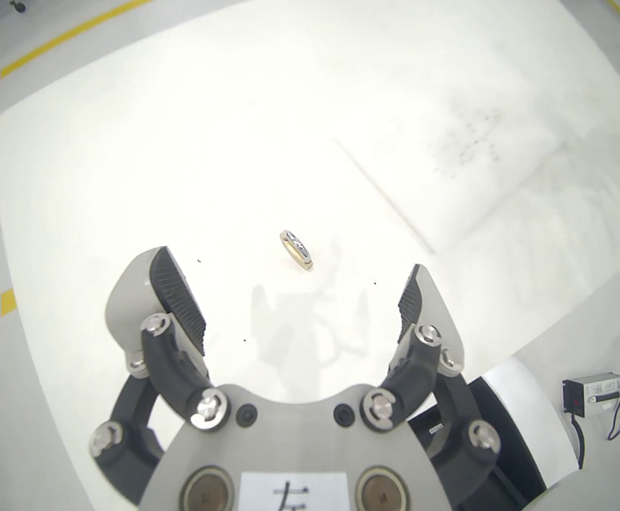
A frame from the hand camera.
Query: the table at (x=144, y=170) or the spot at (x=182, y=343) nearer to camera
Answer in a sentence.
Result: The spot at (x=182, y=343) is the nearer one.
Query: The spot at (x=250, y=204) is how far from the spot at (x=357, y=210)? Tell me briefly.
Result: About 12.7 centimetres apart.
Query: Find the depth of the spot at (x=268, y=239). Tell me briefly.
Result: Maybe 26.7 centimetres.
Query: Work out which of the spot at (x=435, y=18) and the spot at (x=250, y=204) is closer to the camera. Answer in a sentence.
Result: The spot at (x=250, y=204) is closer to the camera.
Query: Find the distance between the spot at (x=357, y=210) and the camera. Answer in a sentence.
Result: That's 27.2 centimetres.
